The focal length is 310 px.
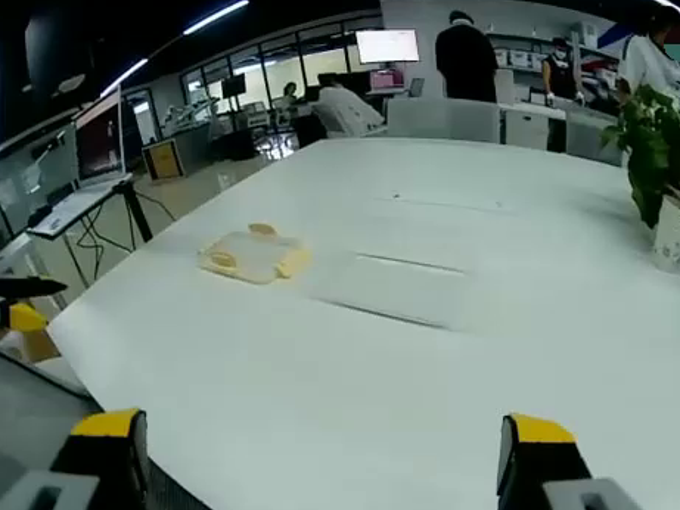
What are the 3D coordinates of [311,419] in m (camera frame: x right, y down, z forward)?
(-0.023, 0.142, 0.242)

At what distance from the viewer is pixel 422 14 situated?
3.494 meters

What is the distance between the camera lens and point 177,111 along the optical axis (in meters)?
4.594

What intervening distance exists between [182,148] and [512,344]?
5141 millimetres

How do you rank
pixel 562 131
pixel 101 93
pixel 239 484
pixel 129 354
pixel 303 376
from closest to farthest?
pixel 239 484 < pixel 303 376 < pixel 129 354 < pixel 562 131 < pixel 101 93

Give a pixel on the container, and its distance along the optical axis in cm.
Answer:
[254,255], 48.5 cm

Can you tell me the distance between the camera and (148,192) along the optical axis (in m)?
4.209

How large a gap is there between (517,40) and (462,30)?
2583mm

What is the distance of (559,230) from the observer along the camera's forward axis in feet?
1.460

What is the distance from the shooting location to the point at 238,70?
495.4 cm

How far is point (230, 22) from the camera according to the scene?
13.616 ft

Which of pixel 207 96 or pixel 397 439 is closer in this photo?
pixel 397 439

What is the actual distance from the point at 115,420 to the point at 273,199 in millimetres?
670

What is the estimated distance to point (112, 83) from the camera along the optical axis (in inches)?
164.78

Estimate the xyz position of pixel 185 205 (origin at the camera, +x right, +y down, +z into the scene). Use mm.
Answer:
(-1742, -578, 3193)

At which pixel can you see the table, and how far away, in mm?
(437, 376), 263 mm

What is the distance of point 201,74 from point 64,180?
329.7cm

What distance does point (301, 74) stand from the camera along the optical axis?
489.5 centimetres

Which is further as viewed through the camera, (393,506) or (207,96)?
(207,96)
